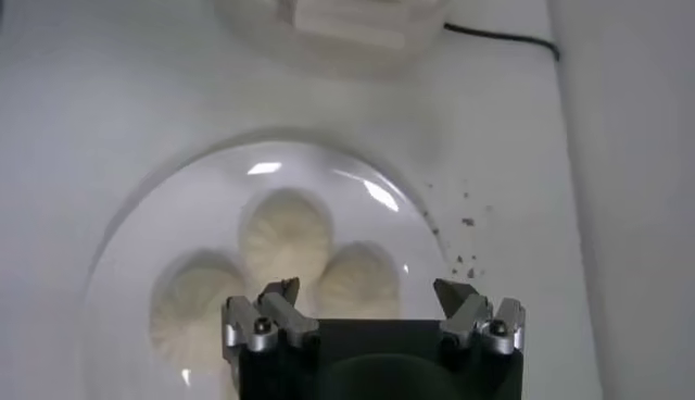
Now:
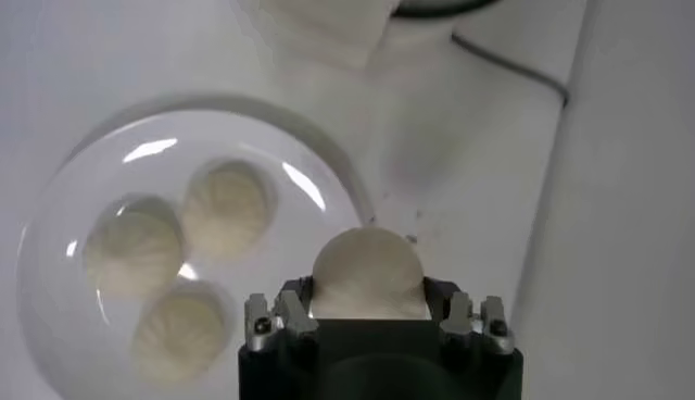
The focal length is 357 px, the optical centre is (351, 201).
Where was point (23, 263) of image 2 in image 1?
[92, 358]
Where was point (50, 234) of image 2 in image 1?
[113, 314]
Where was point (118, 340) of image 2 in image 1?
out of view
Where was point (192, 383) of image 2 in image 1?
out of view
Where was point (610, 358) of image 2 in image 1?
out of view
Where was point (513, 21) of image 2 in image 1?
out of view
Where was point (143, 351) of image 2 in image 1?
out of view
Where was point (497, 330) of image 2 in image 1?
on the gripper
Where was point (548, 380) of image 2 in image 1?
out of view
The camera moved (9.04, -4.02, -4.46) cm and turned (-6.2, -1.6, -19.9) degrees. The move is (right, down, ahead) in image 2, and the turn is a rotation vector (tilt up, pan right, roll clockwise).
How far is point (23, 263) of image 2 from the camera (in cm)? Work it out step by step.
Match in image 1: (92, 358)
Lens distortion: small
Without the rotation = (92, 358) rotated by (6.2, 1.6, 19.9) degrees = (84, 222)
Parallax in x = 84 - 23 = 61 px
Pixels from centre = 84 - 351 = -267 px
Depth = (focal length · move right - pixels from centre · move ahead) / parallax = (357 · 9.04 - (-267) · (-4.46)) / 61 = (3227.28 - 1190.82) / 61 = 2036.46 / 61 = 33.4 cm
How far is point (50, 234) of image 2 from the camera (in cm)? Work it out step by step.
Match in image 1: (113, 314)
Lens distortion: small
Without the rotation = (113, 314) rotated by (6.2, 1.6, 19.9) degrees = (114, 190)
Parallax in x = 114 - 50 = 64 px
Pixels from centre = 114 - 351 = -237 px
Depth = (focal length · move right - pixels from centre · move ahead) / parallax = (357 · 9.04 - (-237) · (-4.46)) / 64 = (3227.28 - 1057.02) / 64 = 2170.26 / 64 = 33.9 cm
